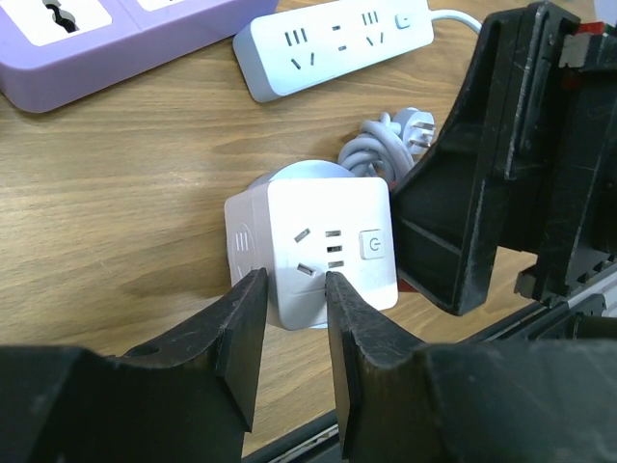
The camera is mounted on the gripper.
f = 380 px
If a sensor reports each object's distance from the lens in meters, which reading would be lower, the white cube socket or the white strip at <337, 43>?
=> The white cube socket
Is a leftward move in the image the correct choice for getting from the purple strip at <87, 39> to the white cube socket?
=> No
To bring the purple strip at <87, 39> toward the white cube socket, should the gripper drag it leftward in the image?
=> No
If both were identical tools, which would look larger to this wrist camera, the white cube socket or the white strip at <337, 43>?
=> The white cube socket
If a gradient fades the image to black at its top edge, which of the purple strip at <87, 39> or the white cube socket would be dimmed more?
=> The purple strip
